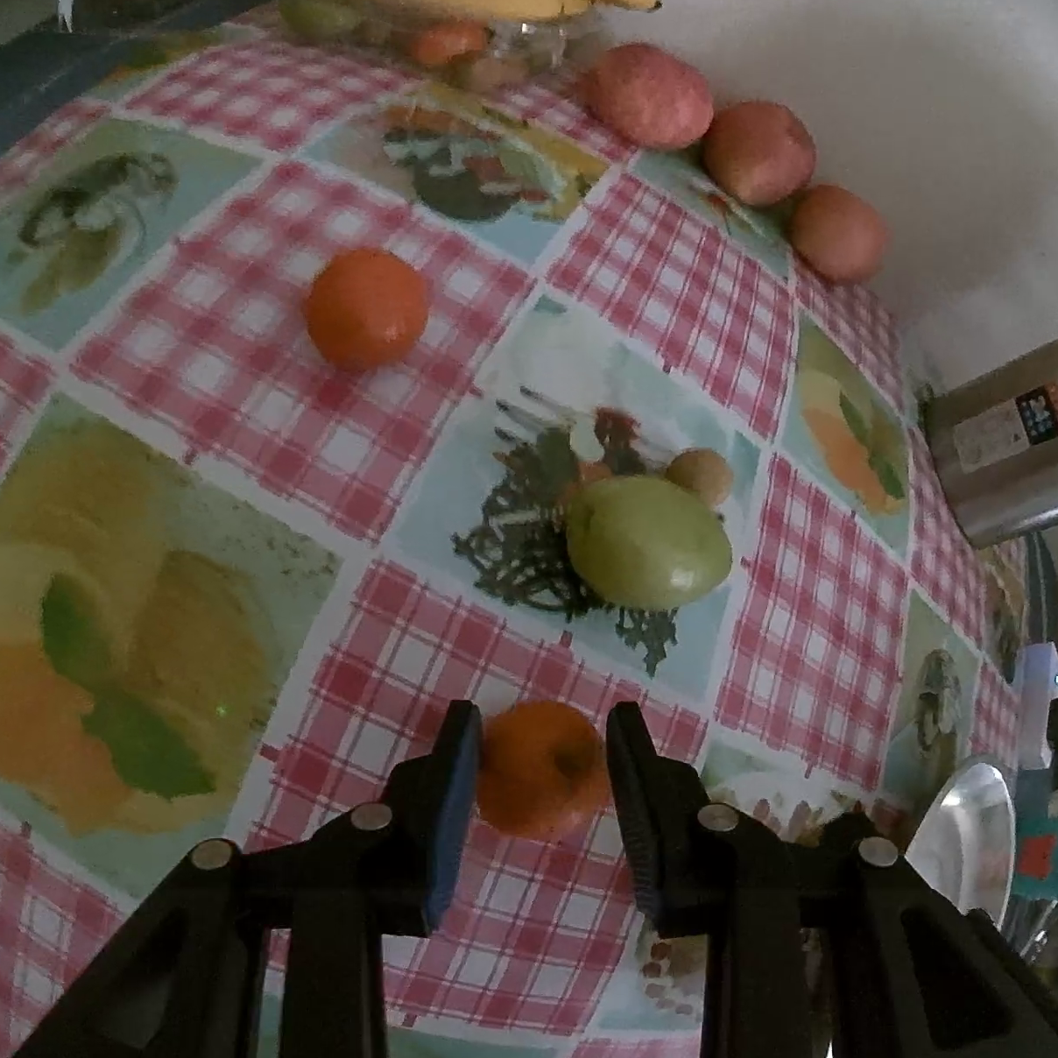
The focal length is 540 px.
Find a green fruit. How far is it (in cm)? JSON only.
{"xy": [647, 543], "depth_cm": 14.0}
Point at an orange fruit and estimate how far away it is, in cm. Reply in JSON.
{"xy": [543, 768], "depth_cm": 11.0}
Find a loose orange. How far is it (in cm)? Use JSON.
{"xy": [364, 308], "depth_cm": 12.7}
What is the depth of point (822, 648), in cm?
20.7
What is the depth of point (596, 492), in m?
0.145
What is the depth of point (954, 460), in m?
0.291
